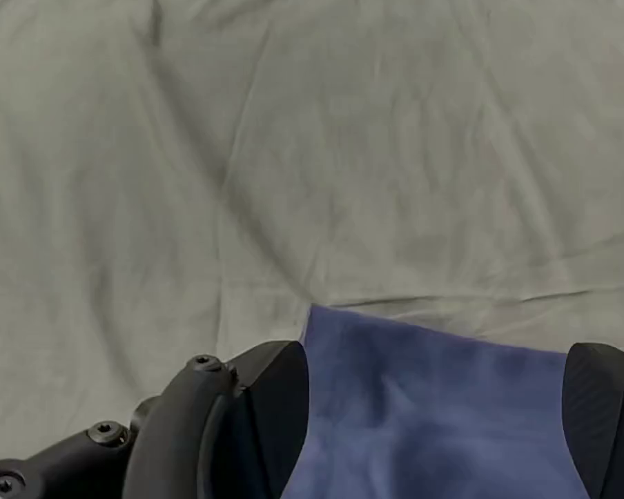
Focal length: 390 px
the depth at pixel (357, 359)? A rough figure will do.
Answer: 17 centimetres
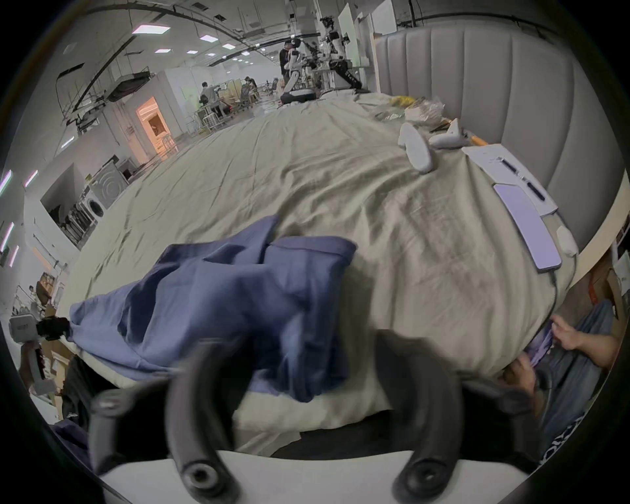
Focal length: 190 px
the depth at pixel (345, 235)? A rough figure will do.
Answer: 20 centimetres
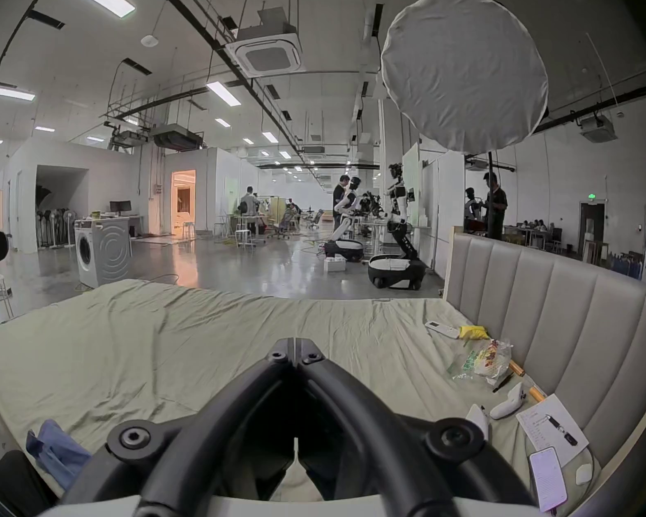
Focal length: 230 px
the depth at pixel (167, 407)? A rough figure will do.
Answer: 38 centimetres
